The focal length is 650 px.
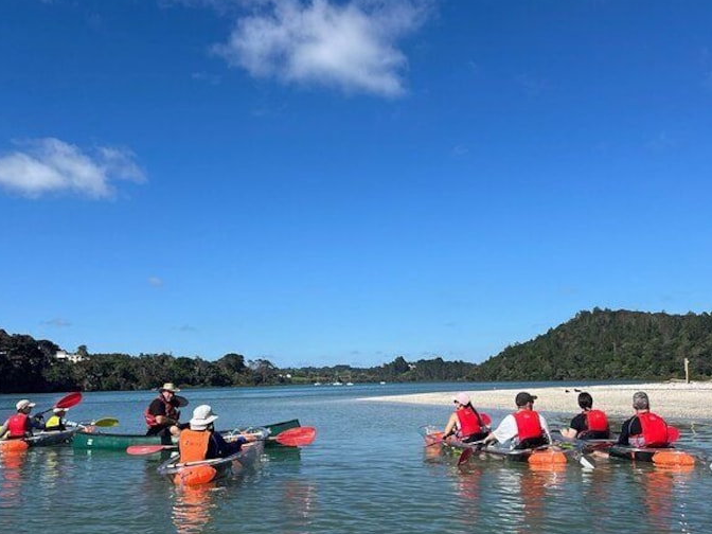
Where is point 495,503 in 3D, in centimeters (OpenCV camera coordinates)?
(269, 458, 1258)

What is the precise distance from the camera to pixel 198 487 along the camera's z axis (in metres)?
14.8

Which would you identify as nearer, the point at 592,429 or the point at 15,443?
the point at 592,429

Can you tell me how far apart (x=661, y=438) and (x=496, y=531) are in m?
7.87

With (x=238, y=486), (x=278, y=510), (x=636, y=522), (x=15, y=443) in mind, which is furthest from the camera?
(x=15, y=443)

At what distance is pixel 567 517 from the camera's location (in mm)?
11165

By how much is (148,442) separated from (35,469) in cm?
323

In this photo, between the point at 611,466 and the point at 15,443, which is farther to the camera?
the point at 15,443

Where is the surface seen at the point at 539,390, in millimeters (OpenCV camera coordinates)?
(22463, 15122, 79458)

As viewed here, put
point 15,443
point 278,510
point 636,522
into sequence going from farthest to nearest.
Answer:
1. point 15,443
2. point 278,510
3. point 636,522

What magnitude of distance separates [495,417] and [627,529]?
2434 cm

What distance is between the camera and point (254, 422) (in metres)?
42.1

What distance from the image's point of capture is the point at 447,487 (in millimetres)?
14552

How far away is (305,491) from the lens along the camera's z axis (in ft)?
48.3

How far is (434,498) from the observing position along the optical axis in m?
13.4

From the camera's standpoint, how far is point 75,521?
12.1 m

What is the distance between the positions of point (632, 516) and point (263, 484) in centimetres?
826

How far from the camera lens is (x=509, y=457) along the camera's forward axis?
1716 centimetres

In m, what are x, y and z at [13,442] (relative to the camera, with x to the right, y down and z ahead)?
(-12.04, 6.17, 22.93)

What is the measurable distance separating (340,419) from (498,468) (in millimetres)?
23412

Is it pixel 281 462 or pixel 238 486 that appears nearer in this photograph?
pixel 238 486

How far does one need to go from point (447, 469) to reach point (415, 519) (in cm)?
573

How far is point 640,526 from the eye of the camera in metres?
10.5
